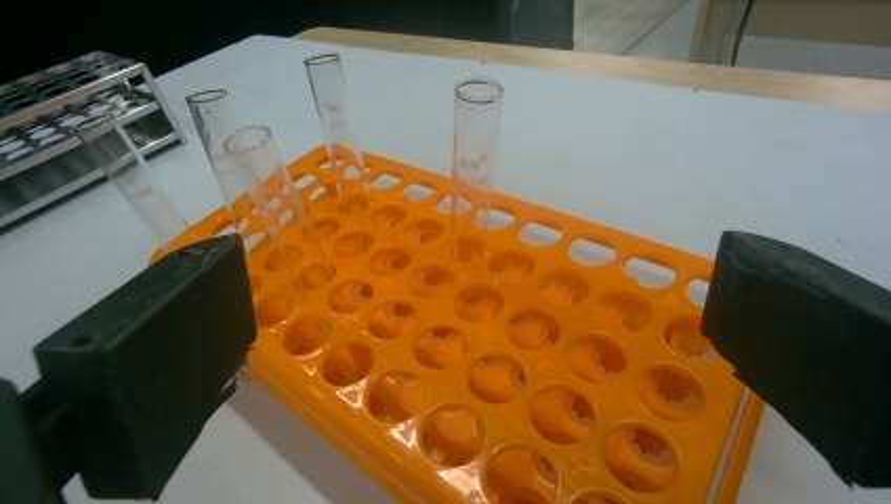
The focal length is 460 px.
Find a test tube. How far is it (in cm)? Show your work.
Position in the image: (112, 152)
Endpoints: (122, 192), (149, 173)
Size in pixels = sqrt((149 - 122)**2 + (192 - 173)**2) = 33 px
Physical size ~ 1.3 cm
Distance from the camera = focal length * physical size / size in pixels = 460 * 1.3 / 33 = 18.1 cm
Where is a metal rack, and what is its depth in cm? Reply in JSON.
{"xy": [99, 82], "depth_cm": 35.9}
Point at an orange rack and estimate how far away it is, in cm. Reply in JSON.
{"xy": [515, 376], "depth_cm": 14.6}
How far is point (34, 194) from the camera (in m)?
0.355
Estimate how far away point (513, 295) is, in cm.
16.6
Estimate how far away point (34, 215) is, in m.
0.362
